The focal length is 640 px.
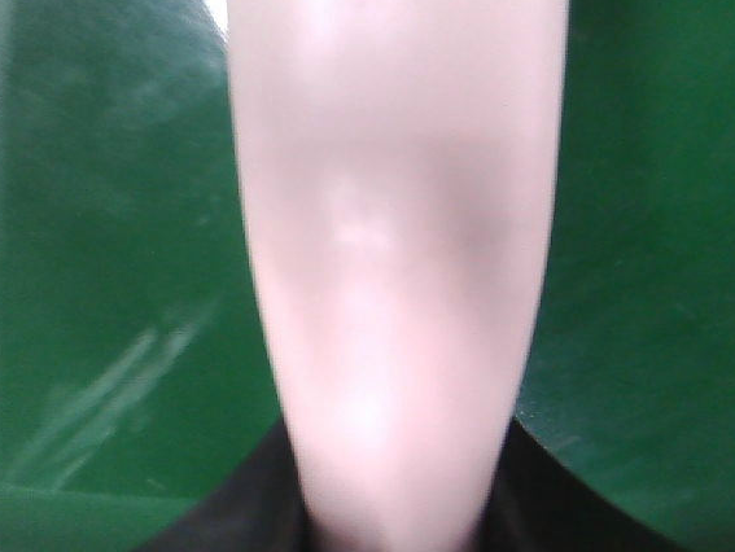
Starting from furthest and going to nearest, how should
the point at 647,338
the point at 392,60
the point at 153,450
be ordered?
the point at 153,450
the point at 647,338
the point at 392,60

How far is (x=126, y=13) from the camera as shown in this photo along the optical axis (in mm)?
162

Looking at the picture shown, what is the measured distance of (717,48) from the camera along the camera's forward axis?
15.5cm

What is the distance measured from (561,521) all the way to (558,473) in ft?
0.040

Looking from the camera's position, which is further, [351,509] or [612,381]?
[612,381]

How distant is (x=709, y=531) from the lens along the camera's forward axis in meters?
0.207

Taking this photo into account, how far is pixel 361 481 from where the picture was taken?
0.268 ft

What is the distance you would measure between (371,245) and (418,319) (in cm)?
1.1

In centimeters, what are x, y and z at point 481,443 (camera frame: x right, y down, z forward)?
(1.6, 2.3, 8.8)

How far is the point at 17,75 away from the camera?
0.556 ft

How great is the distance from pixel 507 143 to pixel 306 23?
0.089ft

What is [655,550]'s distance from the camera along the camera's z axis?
0.064 metres

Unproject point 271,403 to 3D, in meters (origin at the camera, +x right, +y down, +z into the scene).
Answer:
(-0.029, 0.040, 0.201)

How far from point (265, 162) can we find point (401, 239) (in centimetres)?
1.9

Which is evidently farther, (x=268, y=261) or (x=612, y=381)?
(x=612, y=381)

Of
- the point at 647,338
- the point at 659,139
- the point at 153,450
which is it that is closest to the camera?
the point at 659,139

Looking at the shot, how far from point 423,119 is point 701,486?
18.5 cm

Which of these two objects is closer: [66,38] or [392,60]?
[392,60]

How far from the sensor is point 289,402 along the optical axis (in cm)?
9.1

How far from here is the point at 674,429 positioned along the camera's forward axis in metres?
0.195

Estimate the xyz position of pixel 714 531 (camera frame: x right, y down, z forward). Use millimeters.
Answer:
(112, 83, 207)

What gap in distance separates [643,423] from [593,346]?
32 mm

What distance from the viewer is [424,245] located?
0.246 feet
